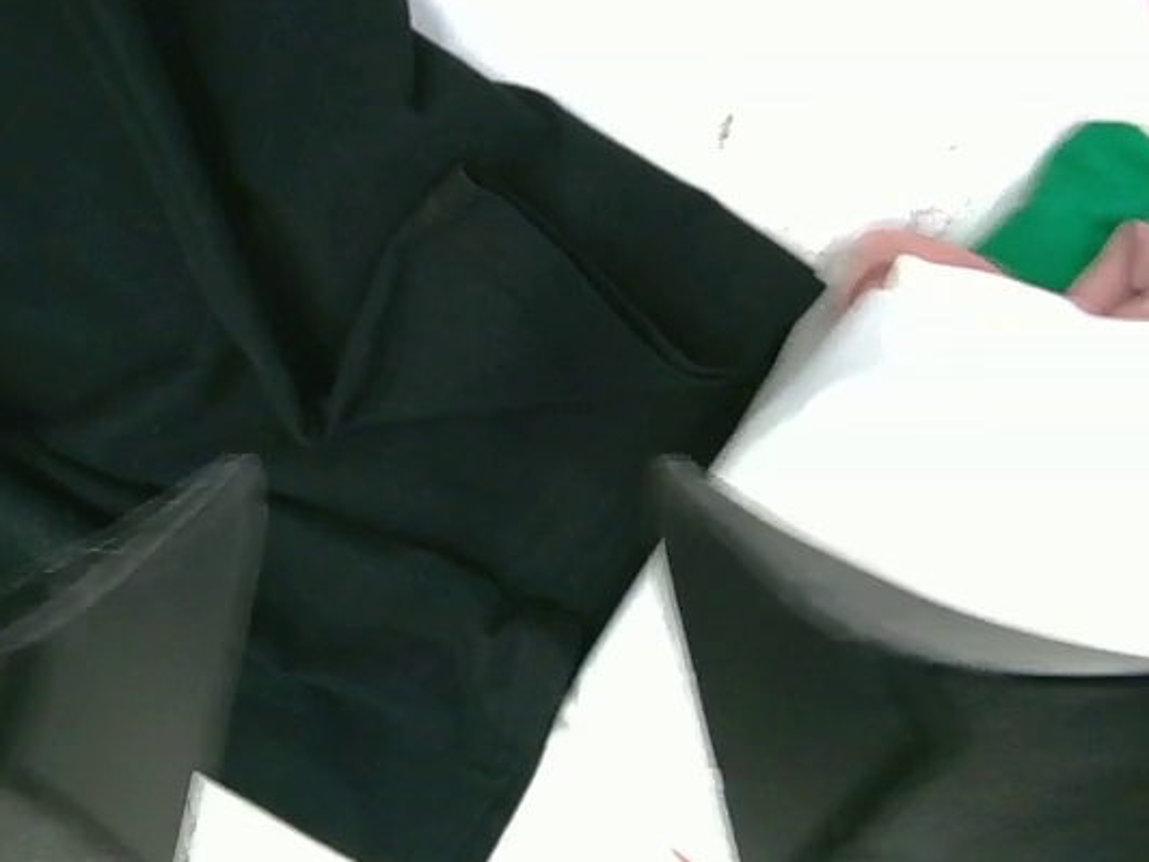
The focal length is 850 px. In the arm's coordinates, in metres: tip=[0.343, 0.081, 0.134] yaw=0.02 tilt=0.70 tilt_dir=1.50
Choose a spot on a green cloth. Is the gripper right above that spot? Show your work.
Green cloth: pixel (1093, 186)
Where the gripper would land: (428, 370)
Offset right in the image ≈ 0.203 m
Offset up in the image ≈ 0.055 m
Image right, in the arm's axes = (cos(yaw), sin(yaw)) = (cos(0.02), sin(0.02)) = (1.000, 0.020)
Image up, in the arm's axes = (-sin(yaw), cos(yaw)) = (-0.020, 1.000)
Move = offset right · image right + offset up · image up = 0.203 · (1.000, 0.020) + 0.055 · (-0.020, 1.000) = (0.202, 0.059) m
New position = tip + move = (0.343, 0.081) + (0.202, 0.059) = (0.545, 0.140) m
Distance to move = √(0.202² + 0.059²) = 0.210 m
Lined up (within 0.02 m)? 0.210 ≥ 0.02, so no
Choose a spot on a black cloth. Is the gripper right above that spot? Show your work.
Black cloth: pixel (143, 204)
Where the gripper would land: (428, 370)
Offset right in the image ≈ -0.083 m
Offset up in the image ≈ 0.052 m
Image right, in the arm's axes = (cos(yaw), sin(yaw)) = (cos(0.02), sin(0.02)) = (1.000, 0.020)
Image up, in the arm's axes = (-sin(yaw), cos(yaw)) = (-0.020, 1.000)
Move = offset right · image right + offset up · image up = -0.083 · (1.000, 0.020) + 0.052 · (-0.020, 1.000) = (-0.084, 0.050) m
New position = tip + move = (0.343, 0.081) + (-0.084, 0.050) = (0.259, 0.131) m
Distance to move = √((-0.084)² + 0.050²) = 0.098 m
Lined up (within 0.02 m)? 0.098 ≥ 0.02, so no
